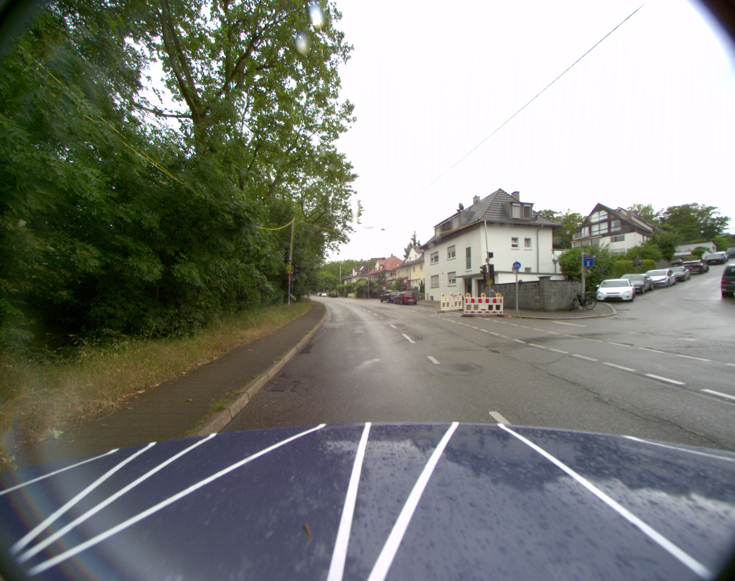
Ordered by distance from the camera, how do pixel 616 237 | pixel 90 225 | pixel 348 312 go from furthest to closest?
pixel 616 237 > pixel 348 312 > pixel 90 225

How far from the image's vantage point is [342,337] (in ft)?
31.5

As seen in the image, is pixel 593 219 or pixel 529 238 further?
pixel 593 219

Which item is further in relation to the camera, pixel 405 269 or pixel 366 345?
pixel 405 269

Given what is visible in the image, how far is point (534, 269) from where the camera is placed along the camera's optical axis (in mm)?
24926

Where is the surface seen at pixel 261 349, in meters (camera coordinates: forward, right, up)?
(7.20, -2.99, -1.55)

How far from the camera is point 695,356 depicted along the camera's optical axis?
572 cm

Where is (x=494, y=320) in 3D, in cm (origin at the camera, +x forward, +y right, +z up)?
(1313, 642, -139)

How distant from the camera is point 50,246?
149 inches

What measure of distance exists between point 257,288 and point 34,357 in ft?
17.9

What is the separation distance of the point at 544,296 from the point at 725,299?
11.7 metres

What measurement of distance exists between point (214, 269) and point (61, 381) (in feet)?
9.29

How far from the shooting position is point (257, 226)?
602cm

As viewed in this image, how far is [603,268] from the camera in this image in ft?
66.7

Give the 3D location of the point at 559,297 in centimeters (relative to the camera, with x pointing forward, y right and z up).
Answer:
(1426, 1050, -23)

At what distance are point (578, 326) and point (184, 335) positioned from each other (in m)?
14.1

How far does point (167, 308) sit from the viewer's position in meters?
6.87

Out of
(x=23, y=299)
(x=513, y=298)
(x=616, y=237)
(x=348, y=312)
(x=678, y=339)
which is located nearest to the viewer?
(x=23, y=299)

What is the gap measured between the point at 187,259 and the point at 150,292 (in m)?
2.08

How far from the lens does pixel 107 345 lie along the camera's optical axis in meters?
5.56

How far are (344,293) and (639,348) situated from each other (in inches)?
2895

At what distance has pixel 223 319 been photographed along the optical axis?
961 centimetres

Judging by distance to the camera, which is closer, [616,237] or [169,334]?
[169,334]
